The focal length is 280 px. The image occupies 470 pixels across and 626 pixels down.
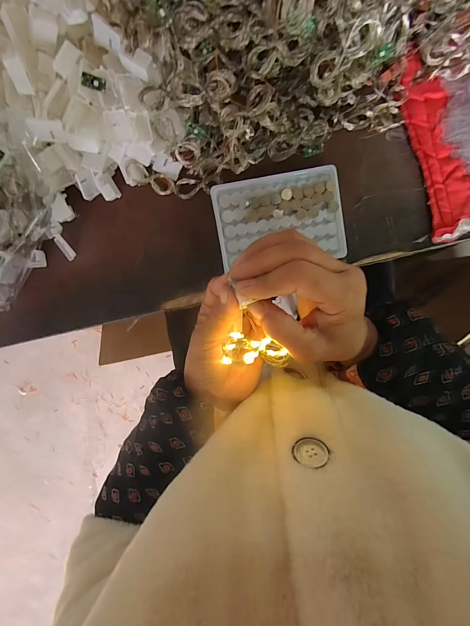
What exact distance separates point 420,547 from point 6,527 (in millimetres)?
1616

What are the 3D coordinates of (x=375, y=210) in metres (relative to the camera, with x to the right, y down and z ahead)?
(0.154, -0.112, 0.310)

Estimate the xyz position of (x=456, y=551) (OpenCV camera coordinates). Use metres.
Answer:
(0.103, 0.111, 0.132)

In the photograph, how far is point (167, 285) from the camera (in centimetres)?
31.7

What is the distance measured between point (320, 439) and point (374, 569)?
72mm

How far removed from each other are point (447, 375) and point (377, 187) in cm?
20.2

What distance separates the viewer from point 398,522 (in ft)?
0.482

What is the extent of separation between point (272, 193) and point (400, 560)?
0.957ft

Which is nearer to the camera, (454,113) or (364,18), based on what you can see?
(364,18)

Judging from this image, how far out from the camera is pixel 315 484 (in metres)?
0.171

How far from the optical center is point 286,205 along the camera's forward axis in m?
0.291

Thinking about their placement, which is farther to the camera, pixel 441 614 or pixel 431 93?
pixel 431 93

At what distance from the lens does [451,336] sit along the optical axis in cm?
58.2

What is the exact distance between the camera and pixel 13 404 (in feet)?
3.562

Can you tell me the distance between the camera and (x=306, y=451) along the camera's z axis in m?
0.195

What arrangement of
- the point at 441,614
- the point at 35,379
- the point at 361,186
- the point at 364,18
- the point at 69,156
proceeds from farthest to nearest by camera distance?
the point at 35,379 → the point at 361,186 → the point at 69,156 → the point at 364,18 → the point at 441,614

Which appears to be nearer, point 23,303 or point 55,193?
point 55,193

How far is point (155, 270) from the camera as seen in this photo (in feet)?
1.038

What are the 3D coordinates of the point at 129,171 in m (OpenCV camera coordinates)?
(-0.108, -0.144, 0.289)

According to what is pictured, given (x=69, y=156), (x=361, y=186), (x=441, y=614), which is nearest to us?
(x=441, y=614)

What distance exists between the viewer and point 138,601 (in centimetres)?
15.0

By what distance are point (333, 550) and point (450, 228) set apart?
0.318 meters
